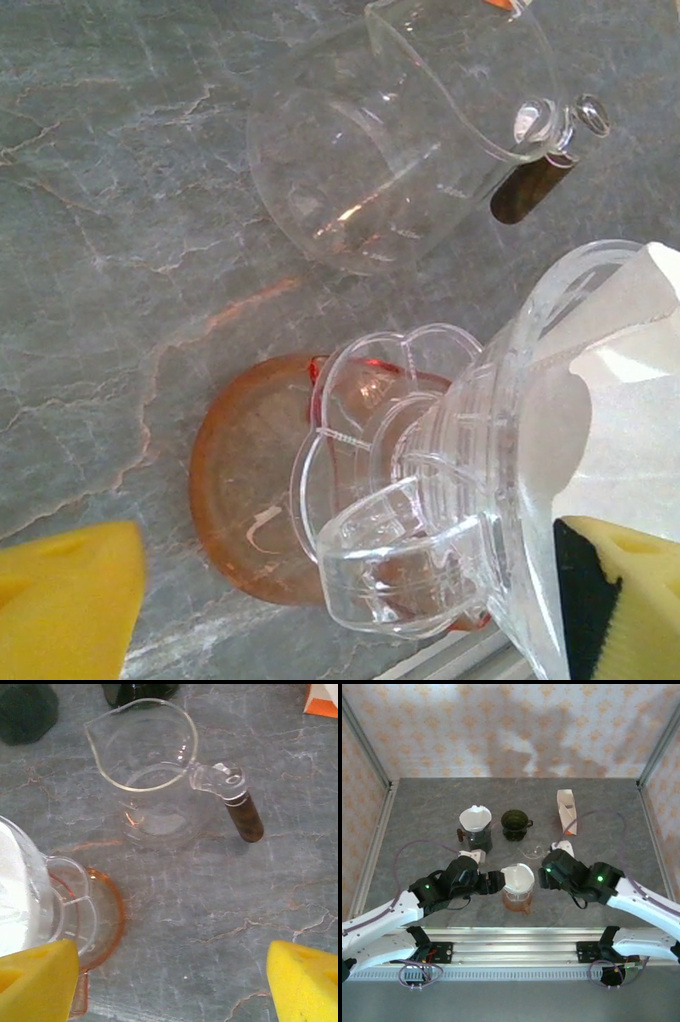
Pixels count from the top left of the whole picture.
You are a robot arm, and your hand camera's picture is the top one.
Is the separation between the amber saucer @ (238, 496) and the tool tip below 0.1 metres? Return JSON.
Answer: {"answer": false}
